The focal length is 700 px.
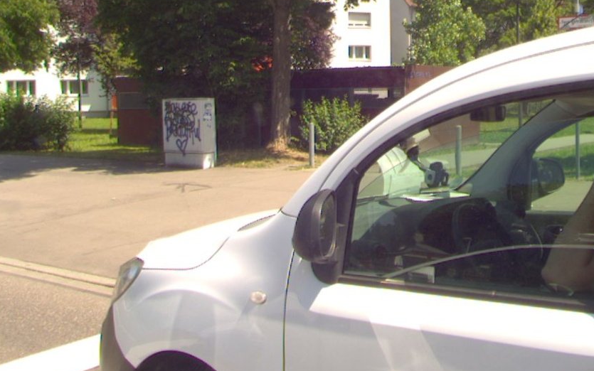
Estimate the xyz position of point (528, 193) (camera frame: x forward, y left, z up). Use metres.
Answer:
(3.41, -1.15, -0.04)

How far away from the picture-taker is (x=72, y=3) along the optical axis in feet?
119

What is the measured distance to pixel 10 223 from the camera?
9069 mm

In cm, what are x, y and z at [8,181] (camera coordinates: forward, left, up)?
(1289, 503, 10)

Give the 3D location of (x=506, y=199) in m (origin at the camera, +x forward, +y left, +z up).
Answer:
(3.28, -1.00, -0.06)

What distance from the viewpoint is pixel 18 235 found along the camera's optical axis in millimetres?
8358

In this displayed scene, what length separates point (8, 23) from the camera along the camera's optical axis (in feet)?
98.5

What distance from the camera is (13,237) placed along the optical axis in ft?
27.2

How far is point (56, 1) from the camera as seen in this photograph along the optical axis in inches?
1242

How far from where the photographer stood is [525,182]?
10.8 ft

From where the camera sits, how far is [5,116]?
67.0 feet

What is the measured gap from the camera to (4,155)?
1880 centimetres
